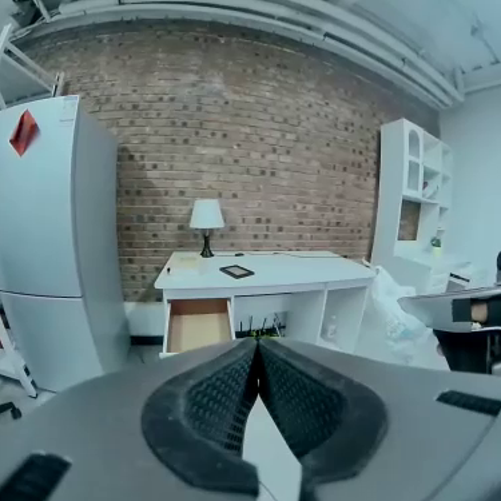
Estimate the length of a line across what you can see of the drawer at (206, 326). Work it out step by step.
Real span ~ 32.6 cm
Edges: (166, 328), (233, 326)
Apparent span = sqrt((233 - 166)**2 + (328 - 326)**2) = 67 px
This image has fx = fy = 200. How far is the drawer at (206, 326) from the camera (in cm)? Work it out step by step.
Depth = focal length * real span / apparent span = 200 * 32.6 / 67 = 97.3 cm
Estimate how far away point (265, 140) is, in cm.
137.0
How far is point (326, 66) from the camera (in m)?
1.357
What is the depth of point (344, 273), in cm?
109.8
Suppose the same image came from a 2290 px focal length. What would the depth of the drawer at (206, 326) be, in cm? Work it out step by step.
Depth = focal length * real span / apparent span = 2290 * 32.6 / 67 = 1114.2 cm
